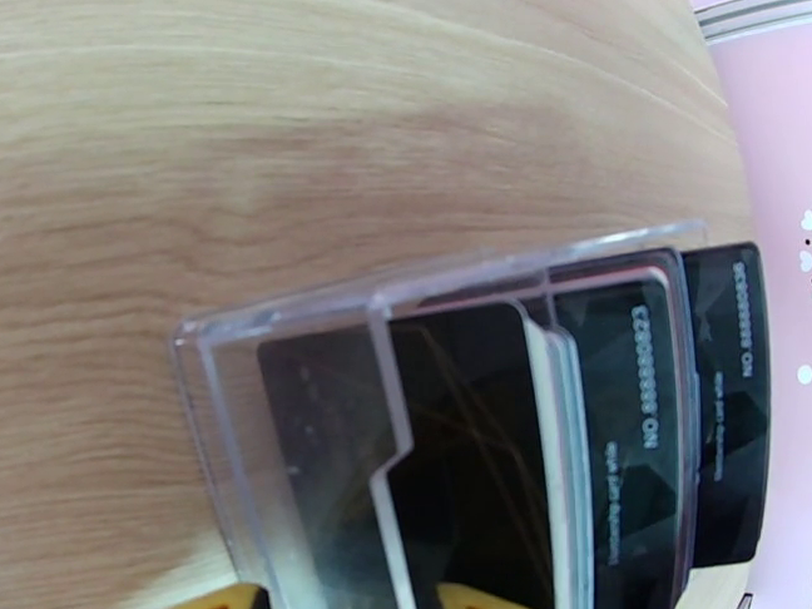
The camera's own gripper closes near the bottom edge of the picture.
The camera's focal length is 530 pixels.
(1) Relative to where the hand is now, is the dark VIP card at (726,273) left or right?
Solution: Pretty sure it's right.
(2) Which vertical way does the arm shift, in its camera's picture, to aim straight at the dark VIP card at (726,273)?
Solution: Looks like up.
